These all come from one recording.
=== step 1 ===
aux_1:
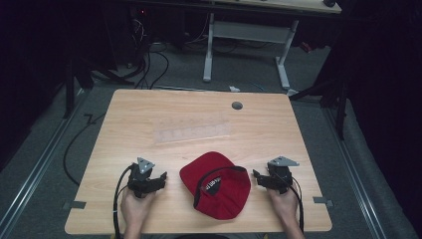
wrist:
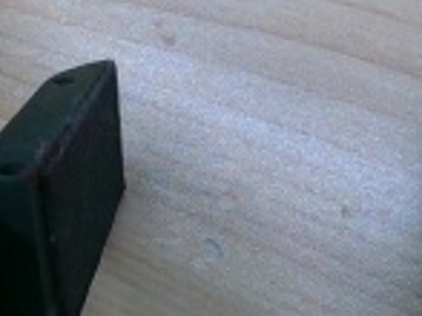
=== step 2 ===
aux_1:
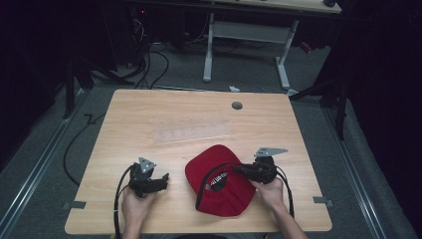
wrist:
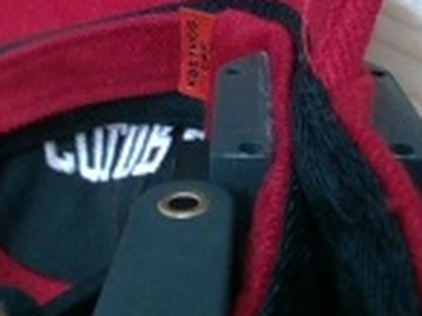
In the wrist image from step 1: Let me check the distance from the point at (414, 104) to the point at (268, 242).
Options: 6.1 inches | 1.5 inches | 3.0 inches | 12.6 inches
1.5 inches
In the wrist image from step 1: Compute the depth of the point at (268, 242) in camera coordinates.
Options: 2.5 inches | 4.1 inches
4.1 inches
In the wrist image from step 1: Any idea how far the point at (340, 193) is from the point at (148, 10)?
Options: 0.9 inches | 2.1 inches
2.1 inches
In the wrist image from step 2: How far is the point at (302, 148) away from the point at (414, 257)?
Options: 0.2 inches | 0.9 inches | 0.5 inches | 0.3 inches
0.9 inches
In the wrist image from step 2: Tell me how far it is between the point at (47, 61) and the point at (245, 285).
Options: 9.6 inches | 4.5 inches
4.5 inches
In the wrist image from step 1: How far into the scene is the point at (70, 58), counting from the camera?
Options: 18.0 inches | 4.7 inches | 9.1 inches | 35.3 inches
4.7 inches
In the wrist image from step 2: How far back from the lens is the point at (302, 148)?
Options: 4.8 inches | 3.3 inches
3.3 inches
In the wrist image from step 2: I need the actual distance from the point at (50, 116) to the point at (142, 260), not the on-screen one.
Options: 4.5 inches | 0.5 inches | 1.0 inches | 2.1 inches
4.5 inches
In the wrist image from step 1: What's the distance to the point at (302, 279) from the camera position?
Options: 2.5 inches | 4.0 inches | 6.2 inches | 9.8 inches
4.0 inches
